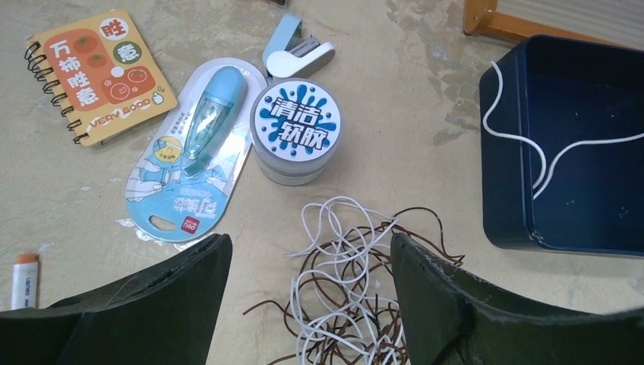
### Compared with the round tin at [296, 118], is the correction-tape pack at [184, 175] down or up in the picture?
[A] up
[B] down
[B] down

### Out of reach or not: with a 10 in straight-line reach from the fingertips, is the stapler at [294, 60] out of reach?
[A] Yes
[B] No
[B] No

### hey, in this photo is the stapler on the left or right side of the correction-tape pack?
[A] right
[B] left
[A] right

### I need the correction-tape pack at the round tin at [296, 118]. Do I move it left or right in the picture?
[A] left
[B] right
[B] right

### So if the arm pushes the gripper 3 in forward, do the fingertips end up past the correction-tape pack or not?
[A] No
[B] Yes
[A] No

